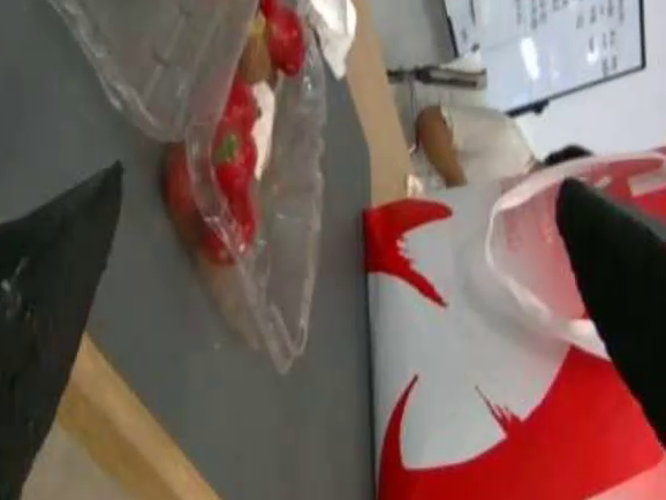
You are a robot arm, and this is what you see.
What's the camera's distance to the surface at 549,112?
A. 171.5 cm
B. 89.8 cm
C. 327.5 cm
C. 327.5 cm
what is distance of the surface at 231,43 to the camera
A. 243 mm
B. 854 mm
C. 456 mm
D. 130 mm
A. 243 mm
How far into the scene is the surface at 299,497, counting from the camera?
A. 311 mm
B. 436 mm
A. 311 mm
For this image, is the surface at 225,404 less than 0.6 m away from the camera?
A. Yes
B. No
A. Yes
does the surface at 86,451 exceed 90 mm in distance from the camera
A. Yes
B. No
A. Yes
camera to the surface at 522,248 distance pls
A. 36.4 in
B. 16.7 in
B. 16.7 in
